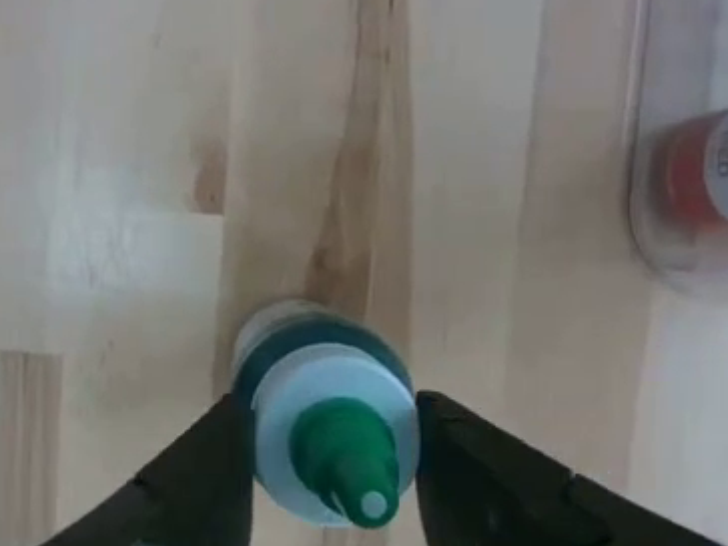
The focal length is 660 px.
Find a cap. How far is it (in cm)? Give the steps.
Pixel: (341, 438)
Opposite edges: (293, 462), (396, 462)
Apparent size = 396 − 293 = 103 px
True size ≈ 1.5 cm
Distance from the camera = focal length × true size / apparent size = 660 × 1.5 / 103 = 9.6 cm
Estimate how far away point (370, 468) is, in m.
0.09
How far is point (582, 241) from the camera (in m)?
0.20
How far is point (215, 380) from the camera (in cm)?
19.4
